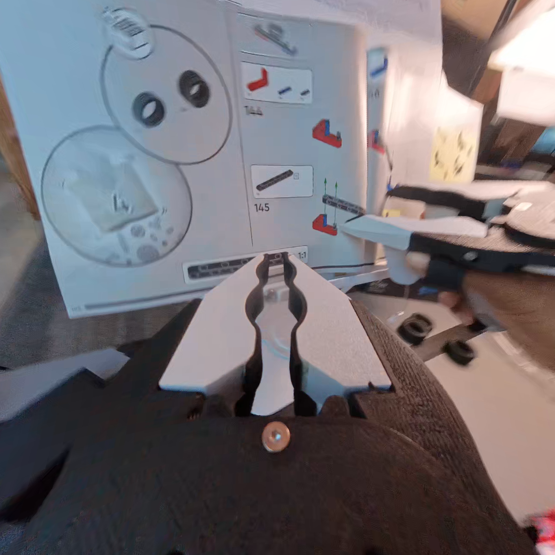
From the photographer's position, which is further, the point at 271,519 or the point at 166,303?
the point at 166,303

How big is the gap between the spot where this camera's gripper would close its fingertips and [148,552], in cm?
13.1

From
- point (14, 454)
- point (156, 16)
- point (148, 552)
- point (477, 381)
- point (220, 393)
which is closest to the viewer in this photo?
point (148, 552)

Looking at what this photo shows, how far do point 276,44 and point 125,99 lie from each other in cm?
10.6

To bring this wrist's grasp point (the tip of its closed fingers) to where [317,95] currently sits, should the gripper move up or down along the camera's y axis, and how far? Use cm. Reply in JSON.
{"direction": "up", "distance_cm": 12.3}

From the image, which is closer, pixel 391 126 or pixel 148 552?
pixel 148 552

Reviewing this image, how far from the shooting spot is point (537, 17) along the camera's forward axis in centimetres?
27.3

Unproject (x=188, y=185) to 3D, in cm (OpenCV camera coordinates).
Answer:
(-6.0, -6.2, 15.7)

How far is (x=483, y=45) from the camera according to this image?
30.7 centimetres

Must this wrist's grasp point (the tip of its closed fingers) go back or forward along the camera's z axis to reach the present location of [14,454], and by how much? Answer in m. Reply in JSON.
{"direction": "forward", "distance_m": 0.037}

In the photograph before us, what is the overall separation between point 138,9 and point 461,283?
0.849 feet

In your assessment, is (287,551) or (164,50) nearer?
(287,551)

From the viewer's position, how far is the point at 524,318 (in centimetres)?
14.8

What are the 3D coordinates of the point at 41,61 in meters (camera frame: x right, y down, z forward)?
(-0.120, -0.110, 0.119)

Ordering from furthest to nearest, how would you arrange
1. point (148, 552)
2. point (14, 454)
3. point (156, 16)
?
point (14, 454)
point (156, 16)
point (148, 552)

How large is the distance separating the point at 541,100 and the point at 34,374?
0.76 meters

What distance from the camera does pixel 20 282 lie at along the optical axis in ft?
4.14

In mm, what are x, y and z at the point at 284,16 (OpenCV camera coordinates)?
(4, -175, 156)

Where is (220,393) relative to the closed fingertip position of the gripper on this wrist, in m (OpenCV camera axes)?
(-0.016, 0.047, -0.087)

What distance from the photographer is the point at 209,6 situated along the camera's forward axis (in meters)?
0.14

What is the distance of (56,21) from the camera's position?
11.8 centimetres

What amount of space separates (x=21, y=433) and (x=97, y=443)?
0.25m

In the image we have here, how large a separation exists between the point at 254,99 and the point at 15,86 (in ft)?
0.42

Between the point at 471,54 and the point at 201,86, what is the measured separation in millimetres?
386

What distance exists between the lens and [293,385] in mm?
309

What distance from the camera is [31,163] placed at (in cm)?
12.6

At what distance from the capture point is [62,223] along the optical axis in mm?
136
